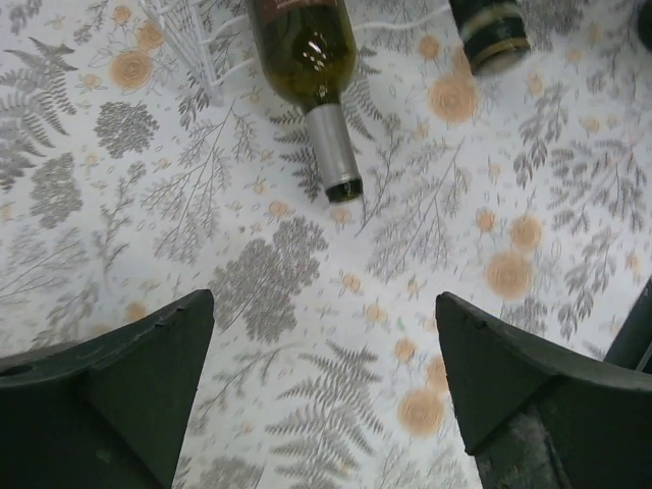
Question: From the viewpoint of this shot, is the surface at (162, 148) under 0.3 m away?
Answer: No.

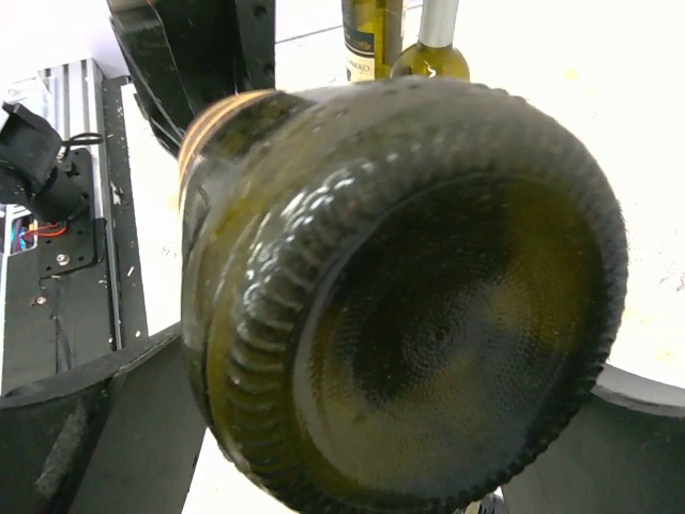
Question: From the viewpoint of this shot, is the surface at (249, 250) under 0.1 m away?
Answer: Yes.

